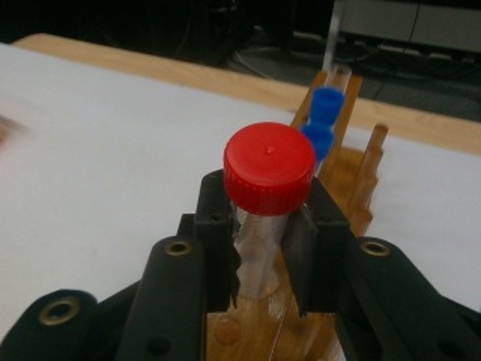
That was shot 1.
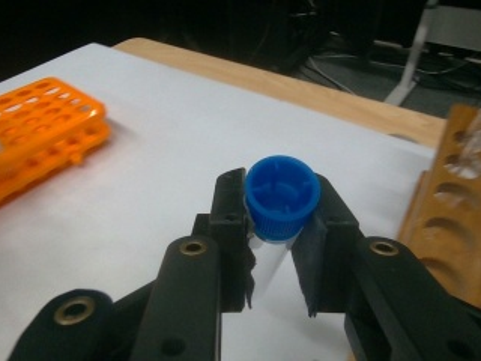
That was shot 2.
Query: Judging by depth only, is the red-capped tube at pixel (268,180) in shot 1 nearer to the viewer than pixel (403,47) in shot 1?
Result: Yes
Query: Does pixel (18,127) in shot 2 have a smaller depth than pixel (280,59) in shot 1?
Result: Yes
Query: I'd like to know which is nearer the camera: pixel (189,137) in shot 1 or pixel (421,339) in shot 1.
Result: Pixel (421,339) in shot 1
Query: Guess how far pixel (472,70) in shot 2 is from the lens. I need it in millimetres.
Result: 1731 millimetres
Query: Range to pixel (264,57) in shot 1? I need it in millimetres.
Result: 1882 millimetres
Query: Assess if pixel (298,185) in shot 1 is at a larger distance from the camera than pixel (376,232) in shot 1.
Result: No
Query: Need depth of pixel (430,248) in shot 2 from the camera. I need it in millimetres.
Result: 160 millimetres
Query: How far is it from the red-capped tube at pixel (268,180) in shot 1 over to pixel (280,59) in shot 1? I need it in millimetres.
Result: 1937 millimetres
